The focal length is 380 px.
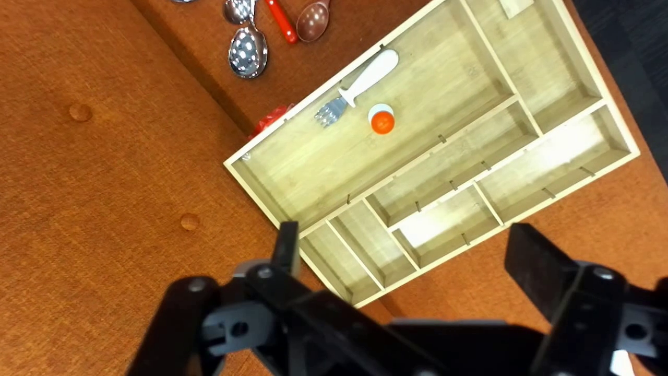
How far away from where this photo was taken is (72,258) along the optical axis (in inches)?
16.18

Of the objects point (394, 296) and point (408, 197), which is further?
point (394, 296)

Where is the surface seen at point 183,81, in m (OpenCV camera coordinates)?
(-0.235, -0.170, 0.599)

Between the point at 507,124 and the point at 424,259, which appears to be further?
the point at 424,259

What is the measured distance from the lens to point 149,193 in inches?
18.99

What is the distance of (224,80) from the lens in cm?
66.1

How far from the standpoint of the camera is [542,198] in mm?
517

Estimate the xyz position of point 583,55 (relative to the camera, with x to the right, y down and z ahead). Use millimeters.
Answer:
(288, -156, 442)

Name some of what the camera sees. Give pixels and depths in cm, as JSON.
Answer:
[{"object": "white-handled fork", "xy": [370, 78], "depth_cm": 49.3}]

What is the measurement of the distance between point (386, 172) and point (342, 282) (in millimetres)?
211

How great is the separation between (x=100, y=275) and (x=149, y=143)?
17.6cm

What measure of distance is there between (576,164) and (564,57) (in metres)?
0.142

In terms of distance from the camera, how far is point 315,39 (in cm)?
61.2

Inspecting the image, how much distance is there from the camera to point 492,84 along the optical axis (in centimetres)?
49.2

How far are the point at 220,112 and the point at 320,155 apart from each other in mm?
205

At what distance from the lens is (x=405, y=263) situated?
23.76 inches

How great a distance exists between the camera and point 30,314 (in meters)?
0.375

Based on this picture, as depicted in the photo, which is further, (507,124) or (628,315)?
(507,124)
